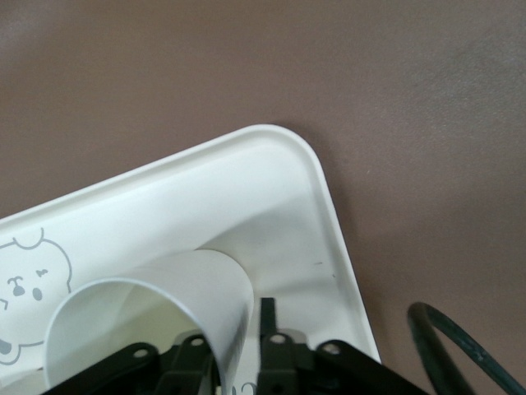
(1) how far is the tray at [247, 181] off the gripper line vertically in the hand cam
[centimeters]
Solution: 6.7 up
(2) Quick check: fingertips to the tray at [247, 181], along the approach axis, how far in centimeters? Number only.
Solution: 3.1
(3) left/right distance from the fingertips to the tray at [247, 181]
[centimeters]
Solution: 0.1 right
